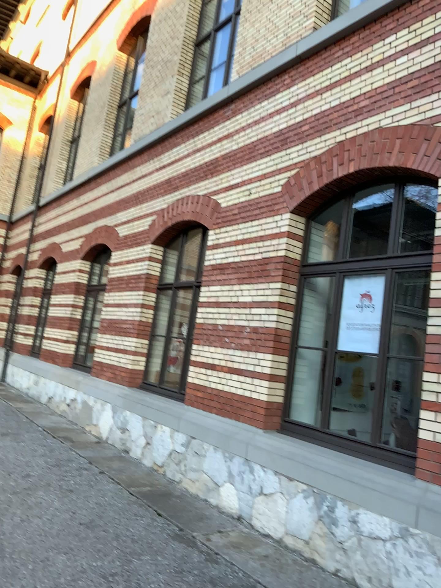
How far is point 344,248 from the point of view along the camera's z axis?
493 cm

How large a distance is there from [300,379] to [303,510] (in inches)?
49.5

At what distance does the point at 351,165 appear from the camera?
467 centimetres

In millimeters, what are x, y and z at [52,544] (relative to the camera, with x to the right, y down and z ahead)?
(-1266, 1948, 3695)

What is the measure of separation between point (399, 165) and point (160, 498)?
3.96m

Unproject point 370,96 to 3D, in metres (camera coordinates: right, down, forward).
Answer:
(1.42, -1.81, 4.62)

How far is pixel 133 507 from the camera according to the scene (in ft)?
15.4

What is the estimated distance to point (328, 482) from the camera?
4047mm

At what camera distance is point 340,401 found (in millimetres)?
4691

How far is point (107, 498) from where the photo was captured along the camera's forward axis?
191 inches

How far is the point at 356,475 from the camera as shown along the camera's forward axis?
3865mm

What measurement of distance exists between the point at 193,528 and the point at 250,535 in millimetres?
511

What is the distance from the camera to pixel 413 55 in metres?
4.27

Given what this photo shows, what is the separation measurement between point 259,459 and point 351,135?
3.28 meters

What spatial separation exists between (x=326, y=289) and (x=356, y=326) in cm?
48

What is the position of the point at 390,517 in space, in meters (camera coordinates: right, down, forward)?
(1.25, 1.67, 3.56)

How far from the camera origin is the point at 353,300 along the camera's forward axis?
15.5 feet
